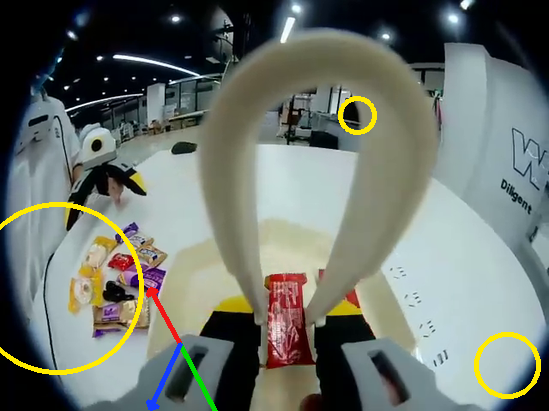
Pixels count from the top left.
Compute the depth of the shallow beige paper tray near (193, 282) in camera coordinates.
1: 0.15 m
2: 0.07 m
1
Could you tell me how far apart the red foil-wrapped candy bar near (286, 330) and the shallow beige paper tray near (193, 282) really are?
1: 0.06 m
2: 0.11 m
2
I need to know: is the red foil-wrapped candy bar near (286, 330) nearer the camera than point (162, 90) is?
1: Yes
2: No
1
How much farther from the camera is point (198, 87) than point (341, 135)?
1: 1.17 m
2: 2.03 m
2
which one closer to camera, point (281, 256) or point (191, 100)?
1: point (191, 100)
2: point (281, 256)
2
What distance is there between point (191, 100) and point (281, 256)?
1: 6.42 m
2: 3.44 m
1
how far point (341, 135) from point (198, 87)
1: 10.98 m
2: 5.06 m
2
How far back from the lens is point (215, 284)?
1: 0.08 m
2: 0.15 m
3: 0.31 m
2
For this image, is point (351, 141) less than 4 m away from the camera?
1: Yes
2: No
1
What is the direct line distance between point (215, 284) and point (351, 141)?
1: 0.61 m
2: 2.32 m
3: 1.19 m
2
